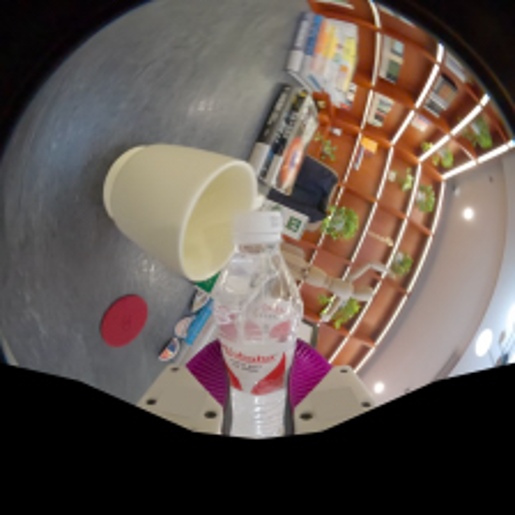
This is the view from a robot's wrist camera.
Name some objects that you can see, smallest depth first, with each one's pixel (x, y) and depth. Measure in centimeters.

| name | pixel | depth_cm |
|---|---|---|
| red round coaster | [125, 318] | 21.3 |
| book | [274, 118] | 30.6 |
| dark blue chair | [316, 185] | 92.5 |
| green potted plant | [405, 182] | 174.7 |
| green potted plant | [403, 263] | 190.6 |
| green potted plant | [329, 150] | 199.1 |
| green potted plant | [341, 221] | 206.3 |
| green potted plant | [343, 313] | 212.3 |

